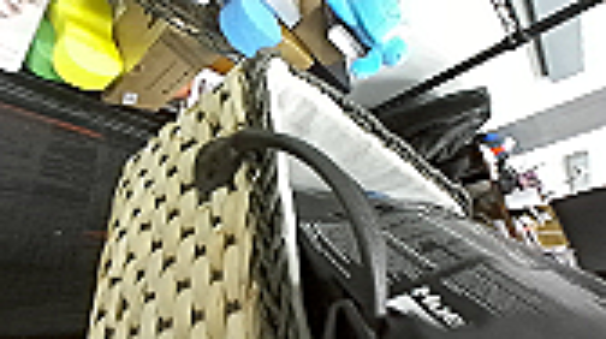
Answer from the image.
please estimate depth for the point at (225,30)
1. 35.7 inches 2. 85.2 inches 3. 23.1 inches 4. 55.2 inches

3.

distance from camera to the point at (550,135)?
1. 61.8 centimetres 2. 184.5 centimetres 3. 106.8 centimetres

2.

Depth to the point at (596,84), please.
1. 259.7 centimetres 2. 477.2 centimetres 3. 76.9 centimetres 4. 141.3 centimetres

4.

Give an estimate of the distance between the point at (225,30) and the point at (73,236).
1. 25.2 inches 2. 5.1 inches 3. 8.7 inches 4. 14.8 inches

1.

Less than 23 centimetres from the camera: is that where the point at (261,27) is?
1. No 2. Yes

1.

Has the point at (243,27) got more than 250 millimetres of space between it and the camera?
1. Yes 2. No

1.

